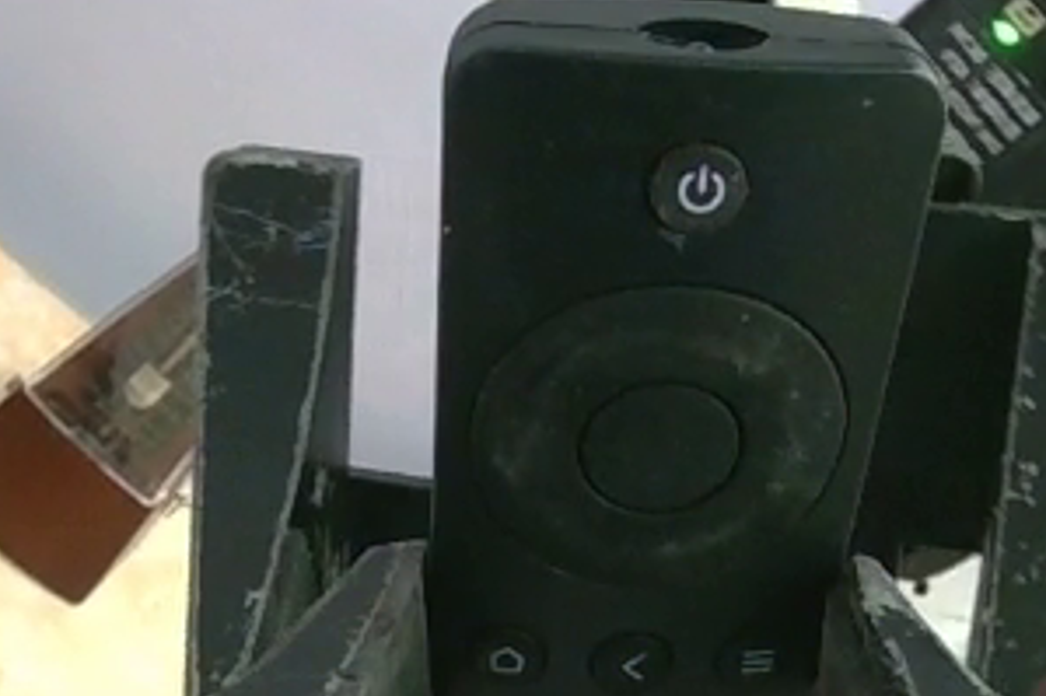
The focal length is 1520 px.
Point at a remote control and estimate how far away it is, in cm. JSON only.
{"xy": [687, 141], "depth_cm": 11.6}
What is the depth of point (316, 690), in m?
0.104
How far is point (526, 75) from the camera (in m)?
0.113
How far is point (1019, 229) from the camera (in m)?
0.203
